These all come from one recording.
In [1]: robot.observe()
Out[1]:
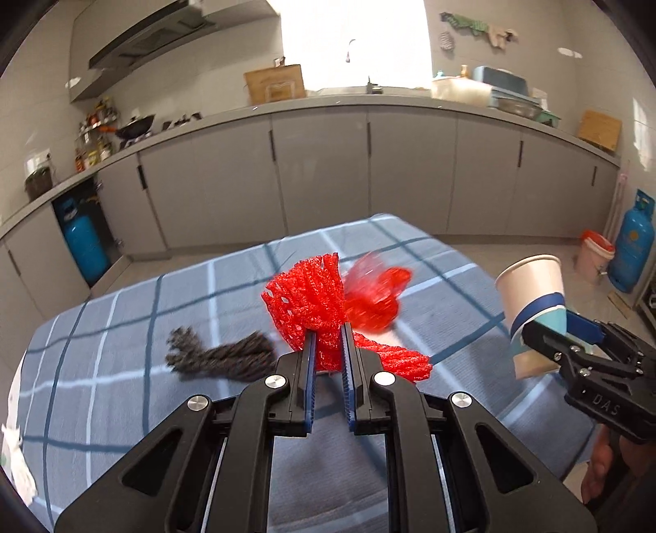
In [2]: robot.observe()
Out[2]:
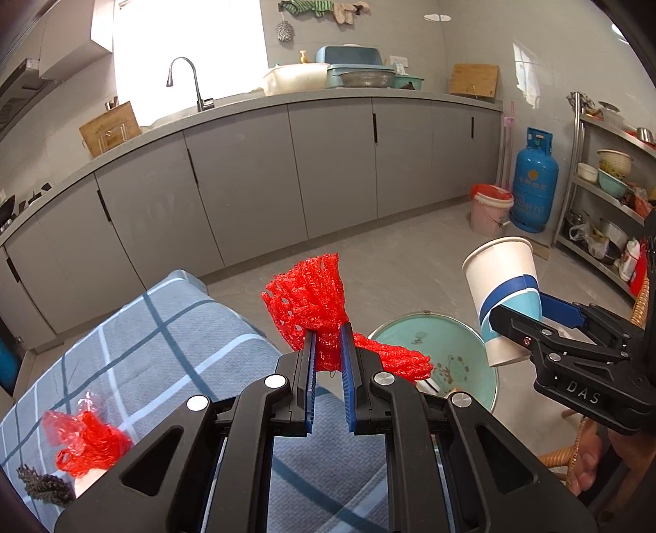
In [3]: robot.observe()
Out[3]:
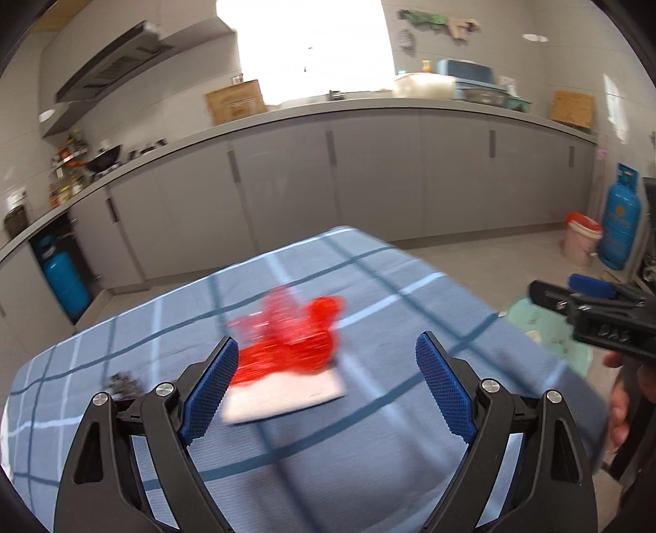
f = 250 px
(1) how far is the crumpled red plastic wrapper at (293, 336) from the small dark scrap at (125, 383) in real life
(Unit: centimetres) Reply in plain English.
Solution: The vector from the small dark scrap at (125, 383) to the crumpled red plastic wrapper at (293, 336) has a length of 20.4 centimetres.
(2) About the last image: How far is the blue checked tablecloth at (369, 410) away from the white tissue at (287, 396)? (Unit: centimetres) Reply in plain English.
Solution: Between the blue checked tablecloth at (369, 410) and the white tissue at (287, 396), the distance is 7.1 centimetres.
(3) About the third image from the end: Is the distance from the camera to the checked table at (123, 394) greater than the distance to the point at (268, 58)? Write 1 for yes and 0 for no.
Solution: 0
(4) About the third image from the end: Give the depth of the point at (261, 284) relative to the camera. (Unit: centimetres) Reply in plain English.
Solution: Looking through the camera, the point at (261, 284) is about 35.2 centimetres away.
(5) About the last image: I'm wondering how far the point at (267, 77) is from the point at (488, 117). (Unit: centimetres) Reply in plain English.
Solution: The real-world distance between the point at (488, 117) and the point at (267, 77) is approximately 127.6 centimetres.
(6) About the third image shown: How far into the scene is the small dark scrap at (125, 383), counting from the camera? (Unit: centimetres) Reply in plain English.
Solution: The small dark scrap at (125, 383) sits 19.0 centimetres from the camera.
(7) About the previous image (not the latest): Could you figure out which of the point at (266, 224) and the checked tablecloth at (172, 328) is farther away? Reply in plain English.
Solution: Between the point at (266, 224) and the checked tablecloth at (172, 328), the more distant from the lens is the point at (266, 224).
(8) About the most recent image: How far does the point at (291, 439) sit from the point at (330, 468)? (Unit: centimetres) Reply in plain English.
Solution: The distance separating the point at (330, 468) and the point at (291, 439) is roughly 4.2 centimetres.
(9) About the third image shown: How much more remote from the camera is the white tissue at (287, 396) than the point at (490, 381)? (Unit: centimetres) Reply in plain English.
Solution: Behind the point at (490, 381), at a greater camera distance, sits the white tissue at (287, 396), by 13.0 centimetres.
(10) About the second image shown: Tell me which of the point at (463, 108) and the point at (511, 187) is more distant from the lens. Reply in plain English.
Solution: Of the two, the point at (463, 108) and the point at (511, 187), the farther is the point at (511, 187).
